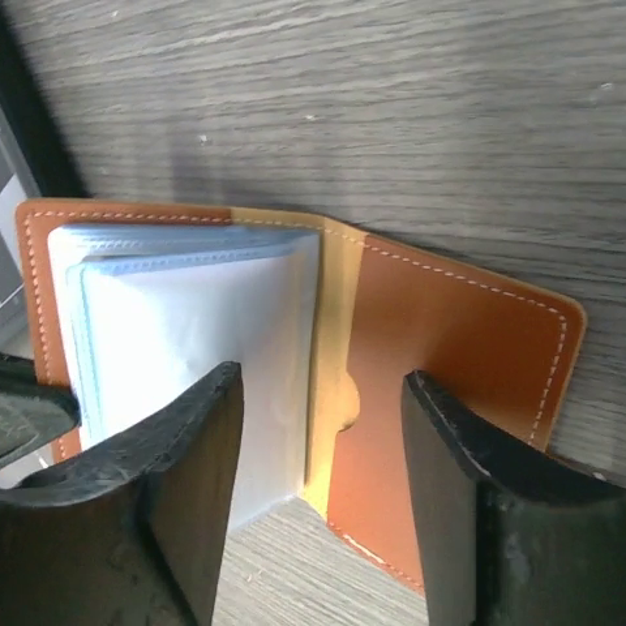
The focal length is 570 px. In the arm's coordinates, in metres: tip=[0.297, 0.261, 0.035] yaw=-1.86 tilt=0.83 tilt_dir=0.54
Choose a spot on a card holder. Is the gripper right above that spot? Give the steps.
Card holder: at (416, 312)
Spot straight below the gripper: (367, 353)
Gap right in the image: about 0.016 m
Gap up in the image: about 0.016 m
Image right, in the arm's axes = (cos(yaw), sin(yaw)) = (cos(-1.86), sin(-1.86)) = (-0.285, -0.958)
Image up, in the arm's axes = (-sin(yaw), cos(yaw)) = (0.958, -0.285)
Move = gap right * image right + gap up * image up = 0.016 * (-0.285, -0.958) + 0.016 * (0.958, -0.285) = (0.011, -0.020) m
Goal = tip + move = (0.297, 0.261) + (0.011, -0.020) = (0.308, 0.241) m
Length of the move = sqrt(0.011^2 + (-0.020)^2) = 0.023 m
Lined up (within 0.02 m)? 0.023 >= 0.02, so no
